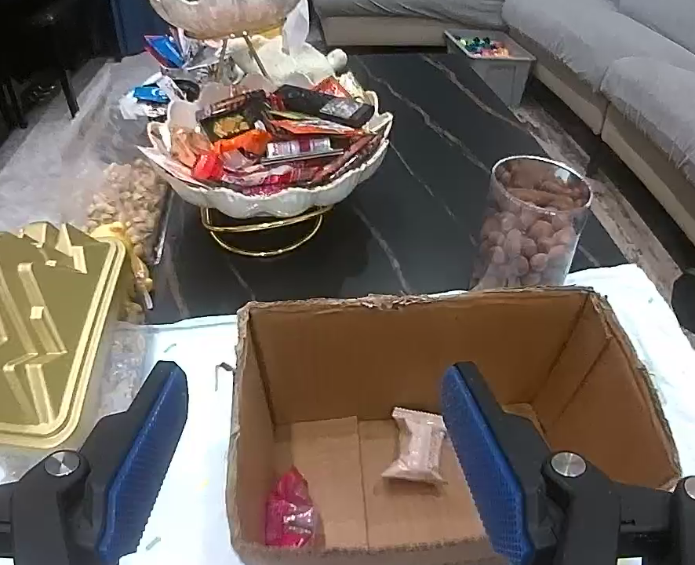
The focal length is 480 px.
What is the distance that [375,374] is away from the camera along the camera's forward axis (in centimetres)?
33.5

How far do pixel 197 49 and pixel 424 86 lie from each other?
0.436 meters

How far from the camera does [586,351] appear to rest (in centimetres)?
30.6

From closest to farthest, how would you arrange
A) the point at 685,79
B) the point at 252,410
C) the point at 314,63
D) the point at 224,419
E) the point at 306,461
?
the point at 252,410
the point at 306,461
the point at 224,419
the point at 314,63
the point at 685,79

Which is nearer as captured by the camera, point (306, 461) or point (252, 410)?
point (252, 410)

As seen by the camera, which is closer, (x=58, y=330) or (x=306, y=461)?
(x=58, y=330)

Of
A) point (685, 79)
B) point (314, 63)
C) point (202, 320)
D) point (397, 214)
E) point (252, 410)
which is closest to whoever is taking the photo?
point (252, 410)

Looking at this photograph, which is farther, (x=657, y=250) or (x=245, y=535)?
(x=657, y=250)

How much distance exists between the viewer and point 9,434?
0.258 metres

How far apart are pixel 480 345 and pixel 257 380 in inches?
5.94

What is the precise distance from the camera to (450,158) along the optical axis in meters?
0.678

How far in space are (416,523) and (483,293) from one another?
175 mm

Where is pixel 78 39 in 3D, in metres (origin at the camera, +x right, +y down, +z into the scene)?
(-1.169, -1.051, 1.676)

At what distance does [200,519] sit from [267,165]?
0.336 metres

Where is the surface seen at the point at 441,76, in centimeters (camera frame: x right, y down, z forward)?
(19.4, -41.0, 89.6)

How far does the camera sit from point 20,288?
0.276 metres

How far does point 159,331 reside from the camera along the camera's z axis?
448mm

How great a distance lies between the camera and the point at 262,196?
0.436 meters

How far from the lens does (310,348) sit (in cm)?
30.8

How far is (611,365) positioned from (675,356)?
0.742 ft

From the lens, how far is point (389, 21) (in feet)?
5.452

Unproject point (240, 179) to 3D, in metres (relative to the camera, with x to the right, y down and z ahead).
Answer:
(-0.106, -0.102, 0.464)

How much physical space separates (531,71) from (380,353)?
1.636m
